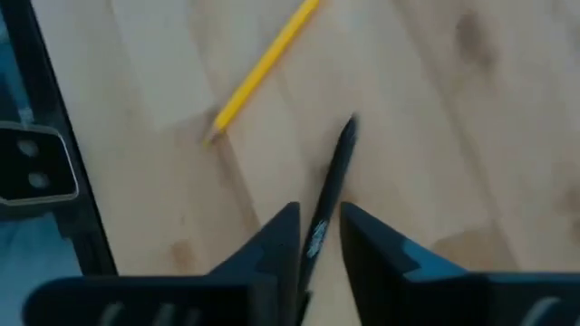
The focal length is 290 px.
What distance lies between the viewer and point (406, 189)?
16.6cm

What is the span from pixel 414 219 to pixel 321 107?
3.29 inches

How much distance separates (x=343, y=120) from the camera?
0.171 m

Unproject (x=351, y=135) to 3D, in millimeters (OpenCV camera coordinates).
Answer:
(32, -16, 168)

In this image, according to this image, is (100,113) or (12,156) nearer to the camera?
(12,156)

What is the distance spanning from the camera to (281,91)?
175 millimetres

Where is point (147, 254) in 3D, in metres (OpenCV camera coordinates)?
(-0.090, 0.055, 0.178)

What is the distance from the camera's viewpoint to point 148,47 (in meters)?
0.183

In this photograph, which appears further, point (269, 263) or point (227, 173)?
point (227, 173)

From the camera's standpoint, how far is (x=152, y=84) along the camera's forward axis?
0.182 m

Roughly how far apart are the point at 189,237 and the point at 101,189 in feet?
0.213

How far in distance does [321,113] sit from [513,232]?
0.412 feet

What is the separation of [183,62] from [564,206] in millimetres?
234

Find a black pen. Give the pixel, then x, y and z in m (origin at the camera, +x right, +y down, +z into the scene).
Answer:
(328,186), at (0.019, 0.013, 0.167)

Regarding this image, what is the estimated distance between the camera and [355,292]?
0.284 feet

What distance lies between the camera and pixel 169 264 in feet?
0.579

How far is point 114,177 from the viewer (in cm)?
18.2

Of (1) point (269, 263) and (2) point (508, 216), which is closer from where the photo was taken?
(1) point (269, 263)
